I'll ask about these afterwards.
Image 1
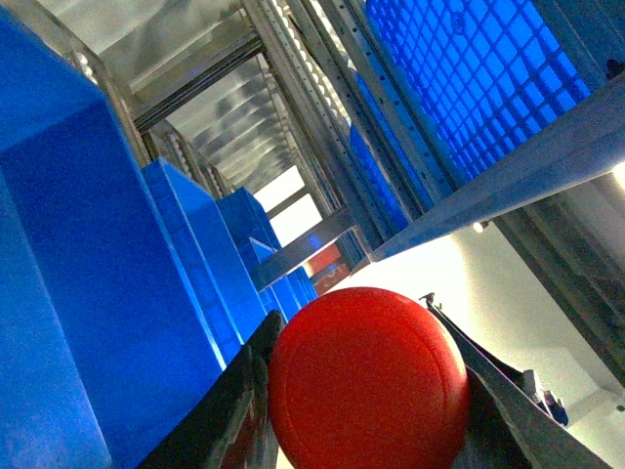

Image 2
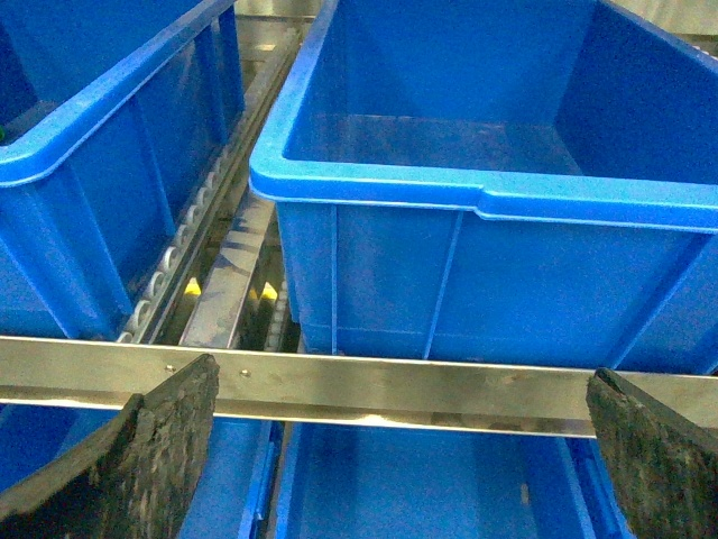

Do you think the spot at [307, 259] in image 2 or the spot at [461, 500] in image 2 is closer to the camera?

the spot at [307, 259] in image 2

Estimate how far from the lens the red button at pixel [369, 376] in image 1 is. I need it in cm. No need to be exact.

7 centimeters

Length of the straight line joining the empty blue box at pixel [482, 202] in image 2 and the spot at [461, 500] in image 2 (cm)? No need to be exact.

70 centimeters

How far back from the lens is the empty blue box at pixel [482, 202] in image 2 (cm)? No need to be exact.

21 centimeters

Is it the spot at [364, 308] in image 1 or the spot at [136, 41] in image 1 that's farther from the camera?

the spot at [136, 41] in image 1

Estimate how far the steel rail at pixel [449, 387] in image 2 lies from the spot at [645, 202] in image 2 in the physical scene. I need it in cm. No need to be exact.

16 centimeters

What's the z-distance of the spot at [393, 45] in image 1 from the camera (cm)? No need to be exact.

45 centimeters

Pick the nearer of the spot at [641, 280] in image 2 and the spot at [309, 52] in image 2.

the spot at [641, 280] in image 2

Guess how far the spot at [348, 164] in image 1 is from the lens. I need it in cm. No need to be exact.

84 centimeters

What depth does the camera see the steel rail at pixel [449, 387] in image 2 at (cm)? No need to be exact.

29 centimeters

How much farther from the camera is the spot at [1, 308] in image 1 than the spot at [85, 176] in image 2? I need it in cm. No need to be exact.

10 centimeters

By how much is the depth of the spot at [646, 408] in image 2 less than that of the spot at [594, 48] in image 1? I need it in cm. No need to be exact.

7 centimeters

